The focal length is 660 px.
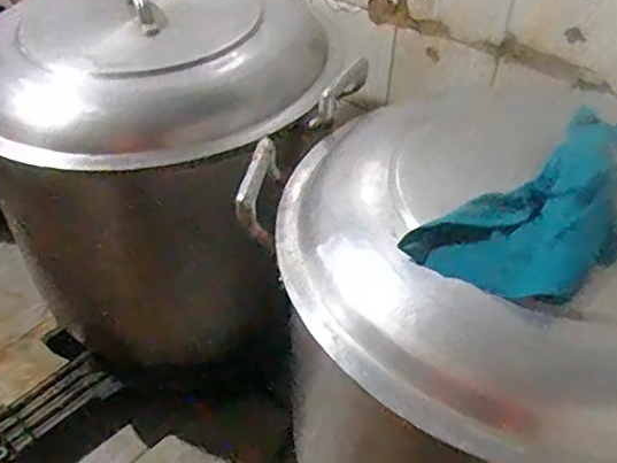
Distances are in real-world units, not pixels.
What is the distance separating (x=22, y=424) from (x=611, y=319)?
38.47 inches

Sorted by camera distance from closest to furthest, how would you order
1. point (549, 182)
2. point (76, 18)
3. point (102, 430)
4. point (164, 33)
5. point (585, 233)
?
point (585, 233) → point (549, 182) → point (164, 33) → point (76, 18) → point (102, 430)

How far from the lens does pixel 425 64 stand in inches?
45.76

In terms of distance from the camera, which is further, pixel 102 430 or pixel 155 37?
pixel 102 430

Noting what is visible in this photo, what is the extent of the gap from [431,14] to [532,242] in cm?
65.1

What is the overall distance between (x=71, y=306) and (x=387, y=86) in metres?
0.731

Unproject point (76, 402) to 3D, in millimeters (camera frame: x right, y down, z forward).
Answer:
(-413, 305, 1166)

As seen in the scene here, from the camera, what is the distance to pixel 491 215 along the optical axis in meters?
0.612

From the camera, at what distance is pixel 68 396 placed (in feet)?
3.823

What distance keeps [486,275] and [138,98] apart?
493mm

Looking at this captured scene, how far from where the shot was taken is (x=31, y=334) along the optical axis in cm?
132.1

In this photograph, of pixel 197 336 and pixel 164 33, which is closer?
pixel 164 33

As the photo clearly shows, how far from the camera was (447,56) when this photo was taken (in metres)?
1.131

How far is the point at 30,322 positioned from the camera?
1367 mm

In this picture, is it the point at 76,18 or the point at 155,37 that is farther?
the point at 76,18

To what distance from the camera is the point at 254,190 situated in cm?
70.3

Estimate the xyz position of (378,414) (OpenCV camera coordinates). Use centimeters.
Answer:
(11.0, 28.8, 105.1)

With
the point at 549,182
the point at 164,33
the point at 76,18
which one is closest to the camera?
the point at 549,182

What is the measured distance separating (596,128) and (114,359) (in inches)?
35.05

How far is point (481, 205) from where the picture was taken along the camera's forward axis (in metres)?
0.618

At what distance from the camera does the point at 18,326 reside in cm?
136.6

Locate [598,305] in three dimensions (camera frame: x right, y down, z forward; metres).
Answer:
(0.241, 0.061, 0.561)

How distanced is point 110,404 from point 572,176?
897 mm
